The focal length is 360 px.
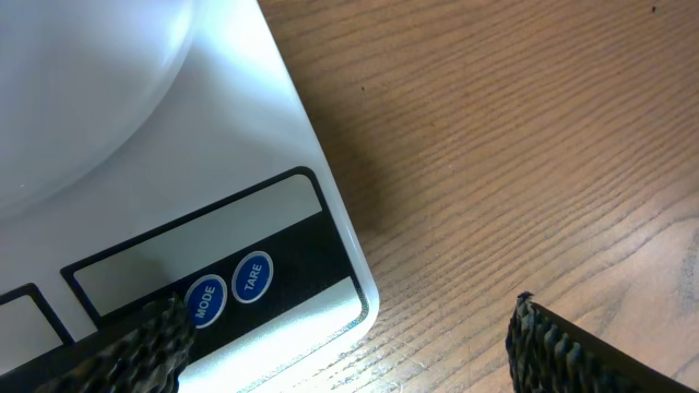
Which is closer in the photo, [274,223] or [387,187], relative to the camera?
[274,223]

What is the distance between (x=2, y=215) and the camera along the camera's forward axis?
7.8 centimetres

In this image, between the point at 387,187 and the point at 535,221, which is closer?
the point at 387,187

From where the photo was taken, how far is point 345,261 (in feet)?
0.372

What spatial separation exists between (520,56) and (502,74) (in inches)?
0.58

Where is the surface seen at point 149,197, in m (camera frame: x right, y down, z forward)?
(-0.052, 0.000, 0.091)

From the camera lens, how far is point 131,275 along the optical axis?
9.0 centimetres

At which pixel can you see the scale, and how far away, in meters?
(251, 153), 0.100 meters

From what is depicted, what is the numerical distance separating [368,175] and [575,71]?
0.125 metres

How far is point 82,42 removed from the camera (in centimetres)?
7.5

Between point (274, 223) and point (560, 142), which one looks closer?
point (274, 223)

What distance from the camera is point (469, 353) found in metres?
0.150

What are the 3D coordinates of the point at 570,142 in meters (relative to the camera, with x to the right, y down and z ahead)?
(0.108, -0.027, 0.174)

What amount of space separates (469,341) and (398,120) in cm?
9.7

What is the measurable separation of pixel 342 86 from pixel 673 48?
20.7cm

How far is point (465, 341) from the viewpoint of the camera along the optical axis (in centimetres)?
15.0

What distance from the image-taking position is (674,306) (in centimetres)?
20.0

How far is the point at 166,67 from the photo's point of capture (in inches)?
3.36
